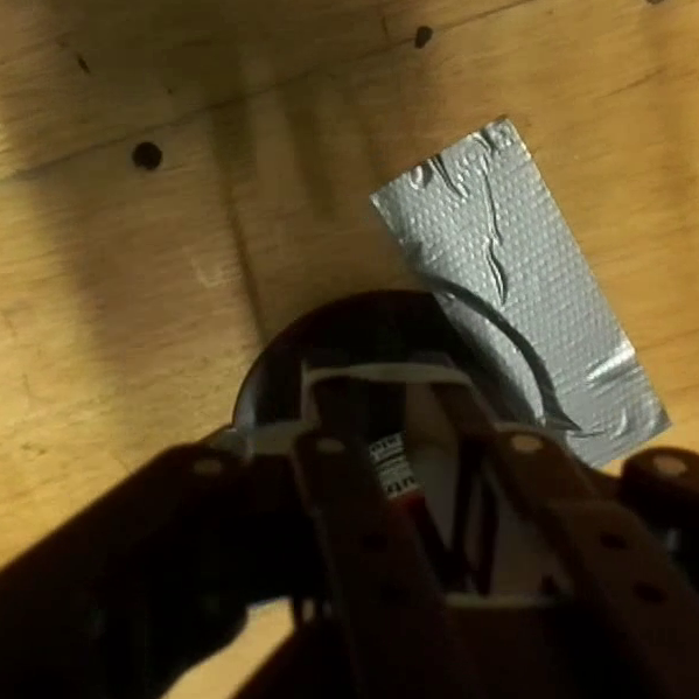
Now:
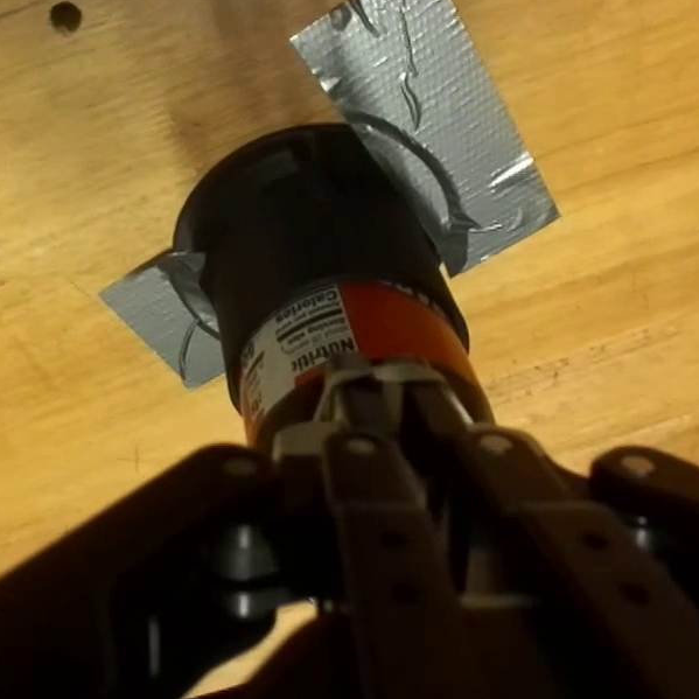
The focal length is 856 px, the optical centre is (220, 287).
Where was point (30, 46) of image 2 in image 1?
[108, 184]
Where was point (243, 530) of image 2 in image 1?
on the gripper
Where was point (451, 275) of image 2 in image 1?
hidden
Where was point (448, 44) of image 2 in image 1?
[534, 212]
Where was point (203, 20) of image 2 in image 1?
[282, 169]
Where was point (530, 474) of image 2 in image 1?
on the gripper
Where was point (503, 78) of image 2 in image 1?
[594, 255]
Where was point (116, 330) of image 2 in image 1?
hidden
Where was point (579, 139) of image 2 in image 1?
[683, 333]
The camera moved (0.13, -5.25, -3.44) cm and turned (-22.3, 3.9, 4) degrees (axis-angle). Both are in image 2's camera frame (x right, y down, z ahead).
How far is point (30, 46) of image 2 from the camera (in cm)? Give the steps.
Match in image 1: (108, 184)
Lens distortion: small
Corrected for the turn = (108, 184) rotated by (22.3, -3.9, -4) degrees = (7, -182)
Shift in y = -182 - 46 = -228 px
Pixels from centre = -182 - 287 = -469 px
Depth = (focal length * move down - pixels from centre * move ahead) / shift = (856 * (-5.25) - (-469) * (-3.44)) / (-228) = (-4494 - 1613.36) / (-228) = -6107.36 / (-228) = 26.8 cm
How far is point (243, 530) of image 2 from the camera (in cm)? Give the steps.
Match in image 1: it moves with the camera, so can't triangulate
Estimated depth: about 11.6 cm
